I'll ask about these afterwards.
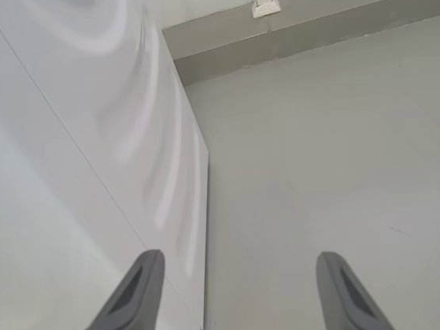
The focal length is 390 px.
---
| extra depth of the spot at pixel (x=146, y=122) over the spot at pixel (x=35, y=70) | 19.8 centimeters |
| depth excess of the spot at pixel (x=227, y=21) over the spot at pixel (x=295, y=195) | 52.5 centimeters |
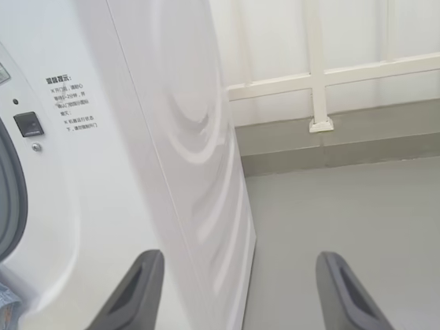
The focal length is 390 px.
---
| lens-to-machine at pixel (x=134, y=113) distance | 37.5 centimeters |
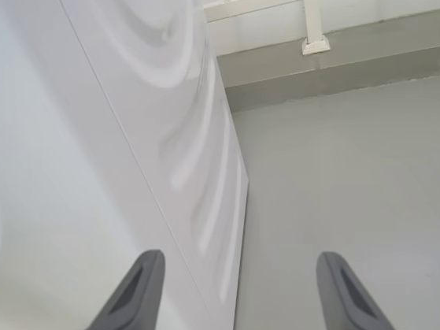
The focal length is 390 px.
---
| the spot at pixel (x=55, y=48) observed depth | 24.9 centimeters |
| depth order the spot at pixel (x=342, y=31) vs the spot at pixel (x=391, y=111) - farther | the spot at pixel (x=342, y=31) |
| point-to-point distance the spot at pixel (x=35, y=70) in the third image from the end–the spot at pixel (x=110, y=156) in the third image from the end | 10.0 centimeters |
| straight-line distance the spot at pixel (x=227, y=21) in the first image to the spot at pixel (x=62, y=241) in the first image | 99.7 centimeters |
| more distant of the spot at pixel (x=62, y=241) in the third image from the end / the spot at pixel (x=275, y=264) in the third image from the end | the spot at pixel (x=275, y=264) in the third image from the end |
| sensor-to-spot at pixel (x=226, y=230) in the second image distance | 63.9 centimeters |
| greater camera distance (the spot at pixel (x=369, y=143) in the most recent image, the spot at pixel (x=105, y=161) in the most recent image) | the spot at pixel (x=369, y=143) in the most recent image |
